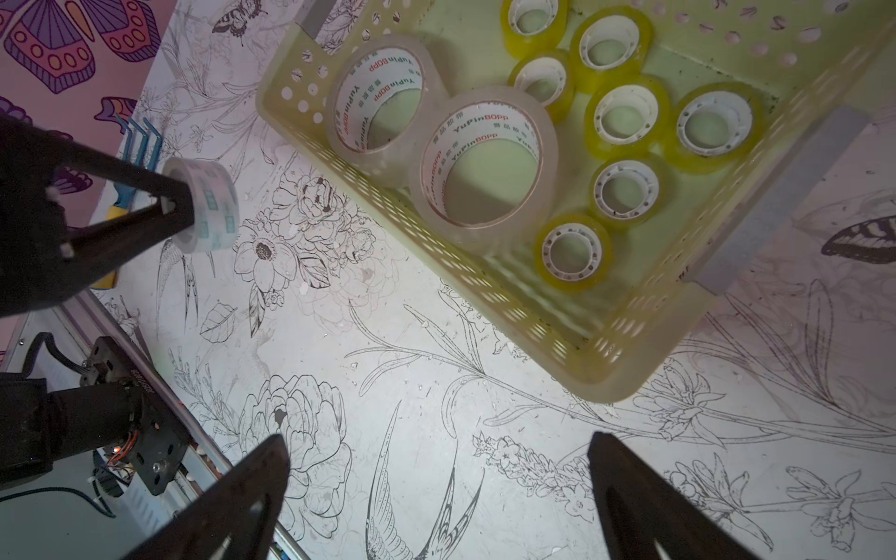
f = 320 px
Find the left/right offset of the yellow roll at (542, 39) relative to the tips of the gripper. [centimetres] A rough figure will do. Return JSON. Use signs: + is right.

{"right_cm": 7}

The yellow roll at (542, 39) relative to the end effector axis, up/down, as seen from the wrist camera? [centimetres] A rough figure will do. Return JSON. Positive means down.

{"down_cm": -13}

